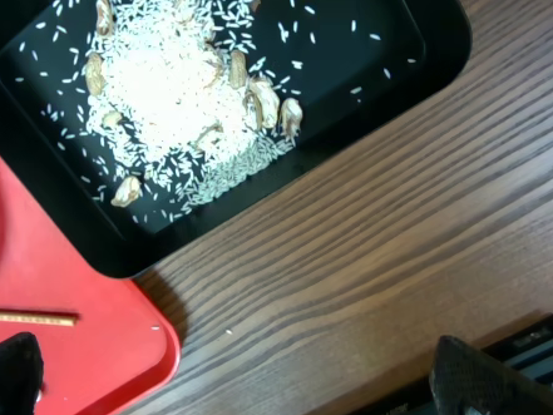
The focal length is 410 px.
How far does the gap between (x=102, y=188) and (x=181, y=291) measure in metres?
0.102

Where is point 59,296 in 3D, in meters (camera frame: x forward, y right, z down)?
(0.321, -0.180, 0.074)

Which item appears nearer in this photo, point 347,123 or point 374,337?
point 347,123

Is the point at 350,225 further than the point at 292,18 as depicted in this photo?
Yes

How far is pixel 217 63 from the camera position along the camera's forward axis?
0.841ft

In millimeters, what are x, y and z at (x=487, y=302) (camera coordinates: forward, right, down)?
(323, 158, 72)

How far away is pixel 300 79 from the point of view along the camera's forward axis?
0.265m

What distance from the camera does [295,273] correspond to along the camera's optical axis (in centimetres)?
31.6

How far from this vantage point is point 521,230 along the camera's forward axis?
0.304 m

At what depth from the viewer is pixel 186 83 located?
260 millimetres

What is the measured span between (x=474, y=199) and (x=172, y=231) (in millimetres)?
216

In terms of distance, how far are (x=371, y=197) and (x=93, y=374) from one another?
282 mm

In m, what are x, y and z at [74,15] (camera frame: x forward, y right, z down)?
(0.251, -0.131, -0.125)

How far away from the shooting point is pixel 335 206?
29.8 cm

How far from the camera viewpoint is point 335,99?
0.270 meters

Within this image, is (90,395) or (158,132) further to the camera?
(90,395)

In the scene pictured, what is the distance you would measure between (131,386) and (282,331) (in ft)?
0.471

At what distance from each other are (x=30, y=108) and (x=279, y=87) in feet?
0.576

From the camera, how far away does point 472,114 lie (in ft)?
0.908

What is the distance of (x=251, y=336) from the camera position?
33.5cm

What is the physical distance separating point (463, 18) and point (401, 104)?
0.175 feet
